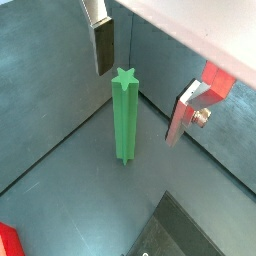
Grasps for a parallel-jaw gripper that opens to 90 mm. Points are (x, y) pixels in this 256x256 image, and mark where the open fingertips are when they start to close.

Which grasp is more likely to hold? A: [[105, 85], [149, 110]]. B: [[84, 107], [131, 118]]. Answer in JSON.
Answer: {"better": "A", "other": "slips"}

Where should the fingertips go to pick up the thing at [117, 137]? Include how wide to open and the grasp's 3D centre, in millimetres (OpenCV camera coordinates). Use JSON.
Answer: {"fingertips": [[105, 100], [144, 100]], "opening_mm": 56, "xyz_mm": [0, -30, 224]}

